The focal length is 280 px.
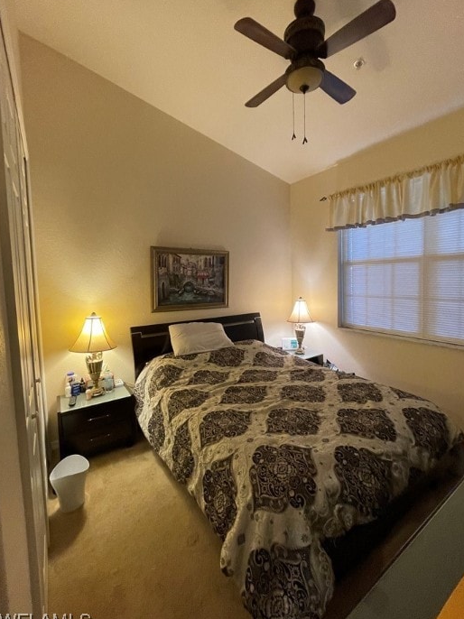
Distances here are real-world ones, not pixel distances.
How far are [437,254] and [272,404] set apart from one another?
205 cm

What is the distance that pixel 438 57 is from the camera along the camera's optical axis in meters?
1.73

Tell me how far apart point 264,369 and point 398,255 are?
5.83 ft

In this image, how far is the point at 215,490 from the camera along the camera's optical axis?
4.62 feet

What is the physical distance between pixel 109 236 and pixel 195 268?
2.98 feet

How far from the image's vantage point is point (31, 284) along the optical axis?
5.53 ft

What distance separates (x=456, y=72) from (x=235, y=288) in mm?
2633

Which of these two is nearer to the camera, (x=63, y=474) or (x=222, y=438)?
(x=222, y=438)

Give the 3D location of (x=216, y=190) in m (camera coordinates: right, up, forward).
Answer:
(-0.18, 1.40, 3.18)

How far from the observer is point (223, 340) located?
9.80ft

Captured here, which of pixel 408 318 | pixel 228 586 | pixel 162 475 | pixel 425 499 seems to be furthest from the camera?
pixel 408 318

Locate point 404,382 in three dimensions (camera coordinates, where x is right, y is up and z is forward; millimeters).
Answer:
(1725, -713, 2755)

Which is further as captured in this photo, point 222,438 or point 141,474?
point 141,474

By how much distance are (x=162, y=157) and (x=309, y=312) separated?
2506 mm

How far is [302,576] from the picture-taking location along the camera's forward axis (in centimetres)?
107

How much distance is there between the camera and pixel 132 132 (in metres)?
2.68

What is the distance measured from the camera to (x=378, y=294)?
9.74 ft

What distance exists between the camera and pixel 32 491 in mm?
912

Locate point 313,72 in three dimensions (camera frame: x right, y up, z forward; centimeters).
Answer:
(44, 126, 140)

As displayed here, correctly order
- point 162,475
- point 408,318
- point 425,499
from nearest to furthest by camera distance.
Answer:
1. point 425,499
2. point 162,475
3. point 408,318

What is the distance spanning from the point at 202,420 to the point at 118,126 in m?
2.74

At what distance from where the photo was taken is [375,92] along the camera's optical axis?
6.79ft

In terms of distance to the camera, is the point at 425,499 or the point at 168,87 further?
the point at 168,87
